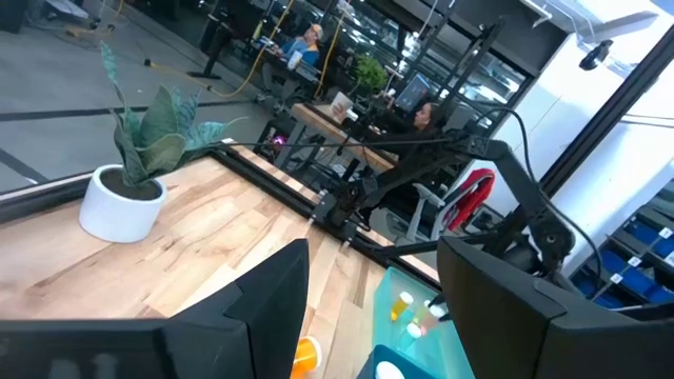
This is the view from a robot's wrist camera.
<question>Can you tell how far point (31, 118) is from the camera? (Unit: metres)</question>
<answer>1.971 m</answer>
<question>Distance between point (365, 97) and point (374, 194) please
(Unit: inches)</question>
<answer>70.5 in</answer>
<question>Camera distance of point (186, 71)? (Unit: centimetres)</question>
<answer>413.9 cm</answer>
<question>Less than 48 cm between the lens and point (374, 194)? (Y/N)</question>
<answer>N</answer>
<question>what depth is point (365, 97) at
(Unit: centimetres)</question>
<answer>247.9 cm</answer>
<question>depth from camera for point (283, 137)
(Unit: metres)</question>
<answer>2.804 m</answer>
